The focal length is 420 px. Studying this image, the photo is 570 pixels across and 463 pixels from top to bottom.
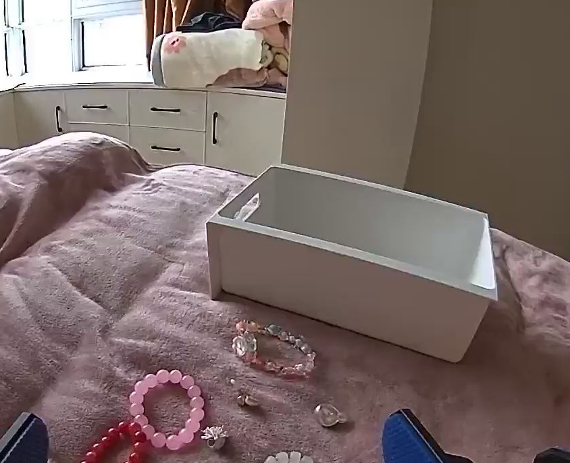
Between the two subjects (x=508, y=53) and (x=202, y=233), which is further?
(x=508, y=53)

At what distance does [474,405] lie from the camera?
1.137ft

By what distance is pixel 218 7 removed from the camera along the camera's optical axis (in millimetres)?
1848

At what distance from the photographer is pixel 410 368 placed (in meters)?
0.387

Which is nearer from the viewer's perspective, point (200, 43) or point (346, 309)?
point (346, 309)

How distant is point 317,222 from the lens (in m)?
0.564

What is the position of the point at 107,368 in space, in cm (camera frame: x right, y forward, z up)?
(-15.6, 32.9, -12.0)

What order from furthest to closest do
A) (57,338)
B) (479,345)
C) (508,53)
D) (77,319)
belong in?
(508,53)
(479,345)
(77,319)
(57,338)

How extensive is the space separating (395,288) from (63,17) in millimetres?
2736

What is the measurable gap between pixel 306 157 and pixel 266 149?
1.315ft

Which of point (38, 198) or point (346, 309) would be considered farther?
point (38, 198)

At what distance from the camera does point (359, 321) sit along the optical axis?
418 millimetres

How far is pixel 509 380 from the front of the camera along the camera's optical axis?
1.244 feet

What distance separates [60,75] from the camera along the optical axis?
81.27 inches

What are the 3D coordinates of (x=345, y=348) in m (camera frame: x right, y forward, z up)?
(0.063, 0.406, -0.116)

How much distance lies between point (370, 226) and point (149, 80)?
4.644 feet

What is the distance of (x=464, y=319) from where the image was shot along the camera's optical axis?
1.200ft

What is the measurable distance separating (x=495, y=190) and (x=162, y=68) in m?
1.292

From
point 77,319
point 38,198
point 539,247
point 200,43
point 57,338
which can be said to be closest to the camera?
point 57,338

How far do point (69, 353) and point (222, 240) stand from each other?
192 mm

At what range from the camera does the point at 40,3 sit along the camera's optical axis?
2.132 meters

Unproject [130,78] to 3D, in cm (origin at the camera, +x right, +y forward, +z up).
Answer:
(-65.6, 169.0, 71.1)

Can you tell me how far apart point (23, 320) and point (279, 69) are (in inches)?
57.28
